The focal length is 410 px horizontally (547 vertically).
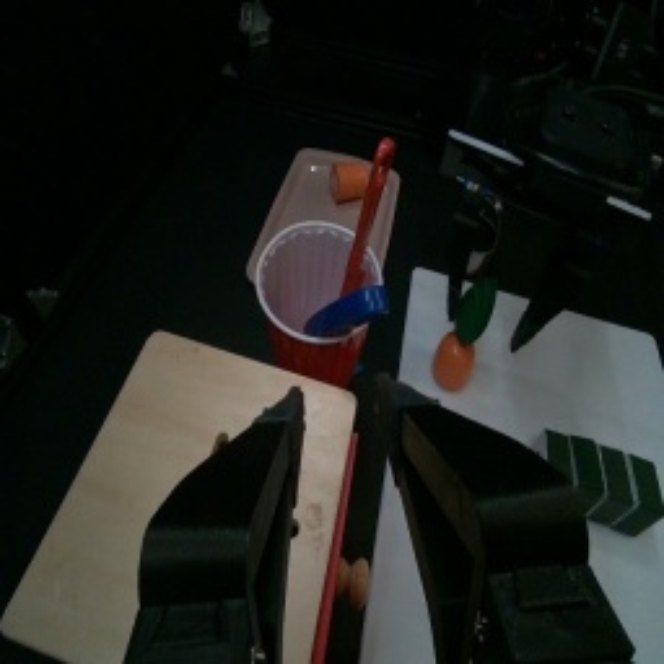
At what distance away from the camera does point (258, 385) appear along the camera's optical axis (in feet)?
0.868

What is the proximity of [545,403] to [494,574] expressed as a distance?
1.232ft

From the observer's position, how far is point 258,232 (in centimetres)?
50.0

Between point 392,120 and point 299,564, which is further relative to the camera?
point 392,120

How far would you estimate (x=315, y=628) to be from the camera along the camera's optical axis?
200 millimetres

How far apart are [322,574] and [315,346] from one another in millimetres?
117

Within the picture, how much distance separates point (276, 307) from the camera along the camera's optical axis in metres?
0.352

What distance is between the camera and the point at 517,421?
387 millimetres

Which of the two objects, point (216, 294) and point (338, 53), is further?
point (338, 53)

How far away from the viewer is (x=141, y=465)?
23.4 cm

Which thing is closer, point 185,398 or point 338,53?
point 185,398

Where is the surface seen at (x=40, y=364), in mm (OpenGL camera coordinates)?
(-284, -21, -390)

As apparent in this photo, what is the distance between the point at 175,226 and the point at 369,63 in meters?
0.426

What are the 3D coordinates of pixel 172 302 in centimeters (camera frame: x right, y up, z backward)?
(-17.3, 2.7, -43.8)

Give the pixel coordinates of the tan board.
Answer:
[182,468]

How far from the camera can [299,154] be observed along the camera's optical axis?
1.850ft

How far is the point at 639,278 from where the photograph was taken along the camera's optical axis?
0.495 metres

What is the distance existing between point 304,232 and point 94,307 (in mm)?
247

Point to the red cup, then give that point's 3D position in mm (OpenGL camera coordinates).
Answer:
[317, 273], at (-14, 42, -371)
